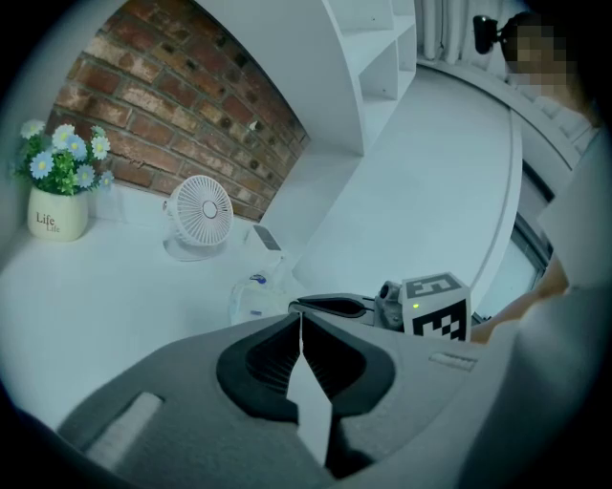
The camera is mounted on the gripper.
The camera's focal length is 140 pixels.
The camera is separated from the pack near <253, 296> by 0.157m.
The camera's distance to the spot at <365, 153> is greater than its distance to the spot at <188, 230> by 0.209m.
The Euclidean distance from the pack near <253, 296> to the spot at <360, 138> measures 0.490m.
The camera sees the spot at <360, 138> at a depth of 0.365m.
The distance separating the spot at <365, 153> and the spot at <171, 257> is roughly 0.636m.
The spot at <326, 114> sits 0.340m from the camera.
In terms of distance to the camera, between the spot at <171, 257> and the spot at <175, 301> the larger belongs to the spot at <171, 257>.
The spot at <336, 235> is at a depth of 0.529m.
